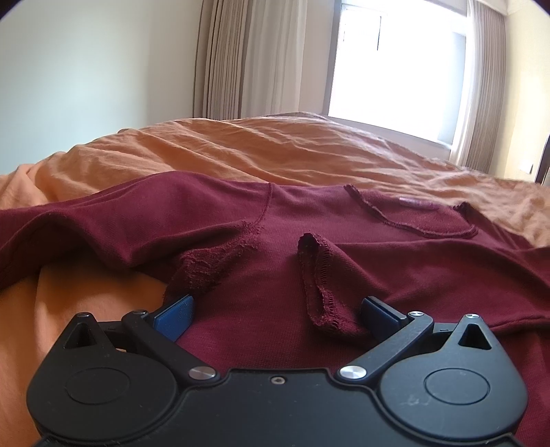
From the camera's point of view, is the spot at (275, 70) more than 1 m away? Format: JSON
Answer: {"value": true}
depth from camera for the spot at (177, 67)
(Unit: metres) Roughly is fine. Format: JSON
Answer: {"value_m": 1.9}
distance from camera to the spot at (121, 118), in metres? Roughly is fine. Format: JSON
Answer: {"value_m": 1.5}
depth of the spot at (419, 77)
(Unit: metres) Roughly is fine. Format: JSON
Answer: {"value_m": 2.1}
